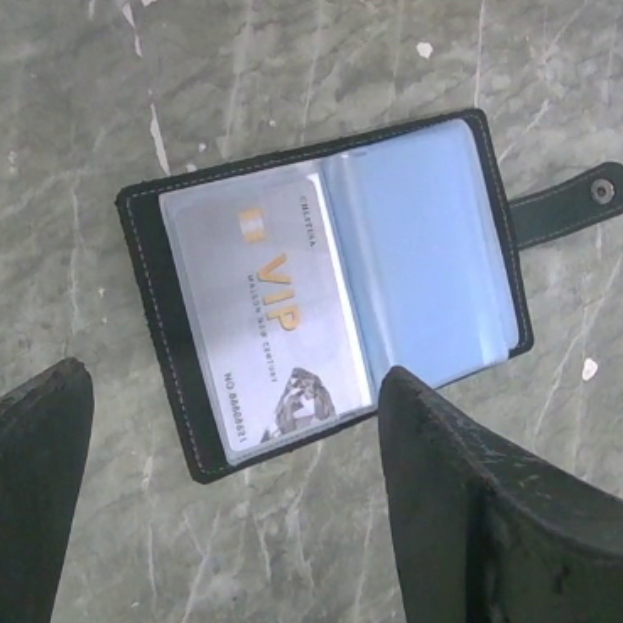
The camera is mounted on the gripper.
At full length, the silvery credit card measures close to 93 millimetres.
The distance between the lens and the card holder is 264 millimetres.
